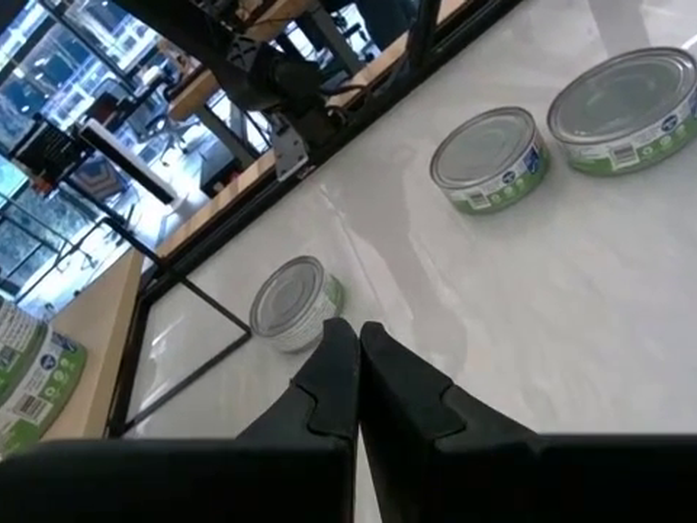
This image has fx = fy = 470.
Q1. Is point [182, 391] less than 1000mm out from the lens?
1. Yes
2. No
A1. 1

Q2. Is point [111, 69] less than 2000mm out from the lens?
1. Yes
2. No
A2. 2

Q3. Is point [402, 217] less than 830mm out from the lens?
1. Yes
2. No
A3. 1

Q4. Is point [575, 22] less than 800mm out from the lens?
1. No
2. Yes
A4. 2

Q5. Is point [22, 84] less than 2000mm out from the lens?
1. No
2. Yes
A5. 1

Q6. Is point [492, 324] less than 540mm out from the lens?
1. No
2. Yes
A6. 2

